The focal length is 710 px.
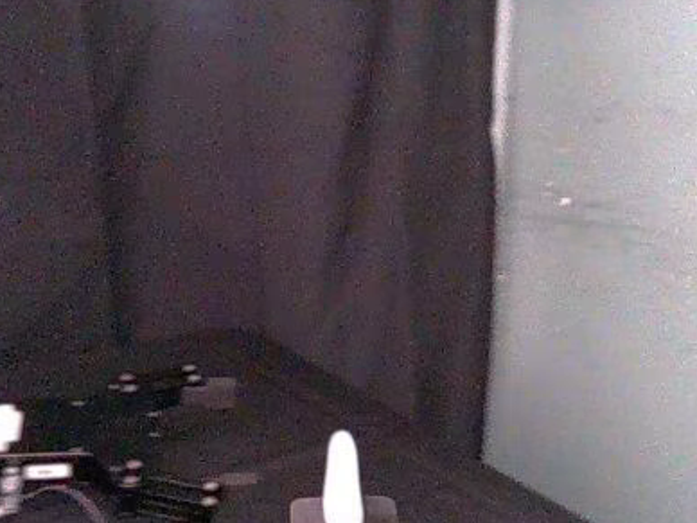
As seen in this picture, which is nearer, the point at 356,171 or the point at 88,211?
the point at 88,211

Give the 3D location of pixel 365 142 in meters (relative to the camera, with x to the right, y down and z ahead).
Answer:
(0.019, -0.141, 0.845)

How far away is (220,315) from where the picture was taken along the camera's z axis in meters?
0.839

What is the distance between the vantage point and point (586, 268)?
84.6 cm

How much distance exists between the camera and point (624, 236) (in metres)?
0.799

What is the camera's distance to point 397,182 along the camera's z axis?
862mm

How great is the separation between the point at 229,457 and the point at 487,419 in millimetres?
516

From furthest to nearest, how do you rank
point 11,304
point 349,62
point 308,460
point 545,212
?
point 545,212 → point 349,62 → point 11,304 → point 308,460

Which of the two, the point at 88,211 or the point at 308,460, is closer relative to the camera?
the point at 308,460

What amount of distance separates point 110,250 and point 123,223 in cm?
3.3

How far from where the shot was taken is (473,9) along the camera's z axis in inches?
32.30

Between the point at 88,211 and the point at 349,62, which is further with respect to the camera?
the point at 349,62

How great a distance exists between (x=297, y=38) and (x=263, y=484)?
18.76 inches

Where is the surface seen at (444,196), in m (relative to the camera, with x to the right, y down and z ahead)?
(0.119, -0.081, 0.896)

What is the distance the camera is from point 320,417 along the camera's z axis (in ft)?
2.156

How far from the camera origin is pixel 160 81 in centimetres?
73.7

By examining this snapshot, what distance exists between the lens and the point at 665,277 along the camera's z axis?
772 mm

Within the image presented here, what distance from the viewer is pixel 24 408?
377 millimetres

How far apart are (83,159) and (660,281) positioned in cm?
62.3

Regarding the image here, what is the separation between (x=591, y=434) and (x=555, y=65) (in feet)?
1.455

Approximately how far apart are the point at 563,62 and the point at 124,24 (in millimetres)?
482

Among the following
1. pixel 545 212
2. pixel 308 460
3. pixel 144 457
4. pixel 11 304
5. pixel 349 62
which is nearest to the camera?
pixel 144 457

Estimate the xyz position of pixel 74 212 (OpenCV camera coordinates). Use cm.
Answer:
(-29.0, -5.1, 72.7)
